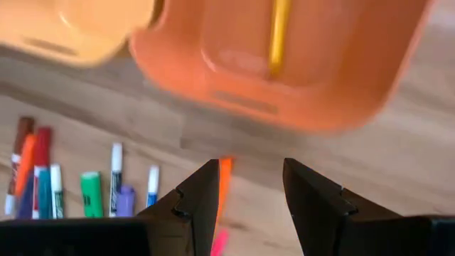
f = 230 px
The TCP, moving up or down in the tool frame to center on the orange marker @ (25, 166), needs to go 77 millimetres down.
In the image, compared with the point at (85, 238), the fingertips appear higher.
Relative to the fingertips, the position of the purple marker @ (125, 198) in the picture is lower.
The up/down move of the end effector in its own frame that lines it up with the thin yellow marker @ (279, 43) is 55 millimetres up.
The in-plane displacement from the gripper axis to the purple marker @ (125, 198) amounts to 120 millimetres left and 97 millimetres down.
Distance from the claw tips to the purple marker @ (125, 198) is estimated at 187 millimetres.
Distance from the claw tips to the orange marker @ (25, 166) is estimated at 289 millimetres.
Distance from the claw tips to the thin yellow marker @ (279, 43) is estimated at 116 millimetres.
